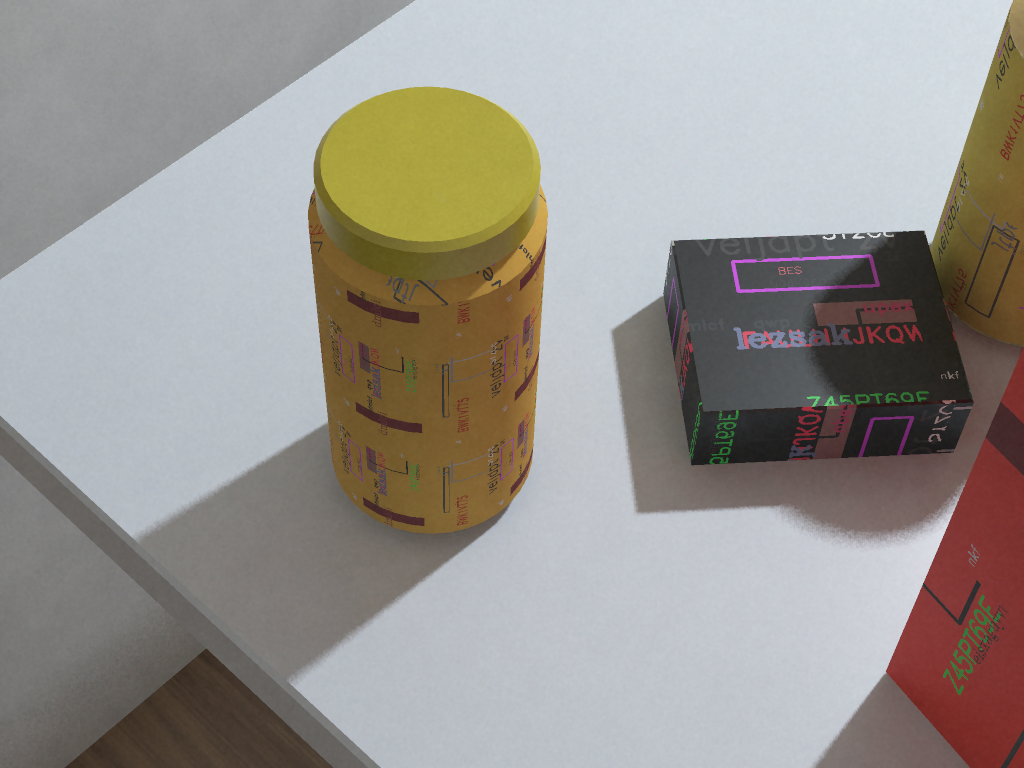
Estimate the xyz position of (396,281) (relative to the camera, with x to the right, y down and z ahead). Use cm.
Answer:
(-3.0, -2.7, 45.9)

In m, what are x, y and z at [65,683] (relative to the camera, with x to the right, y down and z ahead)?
(-0.295, 0.198, 1.158)

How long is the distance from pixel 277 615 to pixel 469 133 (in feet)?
0.55

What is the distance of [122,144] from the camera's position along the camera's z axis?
885 mm

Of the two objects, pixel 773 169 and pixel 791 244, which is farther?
pixel 773 169

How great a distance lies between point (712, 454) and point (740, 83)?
18.2cm

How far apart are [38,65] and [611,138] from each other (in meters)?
0.30

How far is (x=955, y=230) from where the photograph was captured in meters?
0.59

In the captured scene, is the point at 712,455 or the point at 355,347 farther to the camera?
the point at 712,455

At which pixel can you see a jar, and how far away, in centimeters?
(429, 304), 45.9 centimeters

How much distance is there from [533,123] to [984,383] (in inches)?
7.68

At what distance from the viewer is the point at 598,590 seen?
54.7 cm

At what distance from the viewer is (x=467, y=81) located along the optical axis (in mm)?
680

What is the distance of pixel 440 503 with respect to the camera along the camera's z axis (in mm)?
537

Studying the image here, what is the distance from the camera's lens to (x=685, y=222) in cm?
63.9

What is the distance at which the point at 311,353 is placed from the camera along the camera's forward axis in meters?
0.60

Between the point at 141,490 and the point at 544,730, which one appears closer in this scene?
the point at 544,730

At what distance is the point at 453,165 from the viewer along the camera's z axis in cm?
46.2
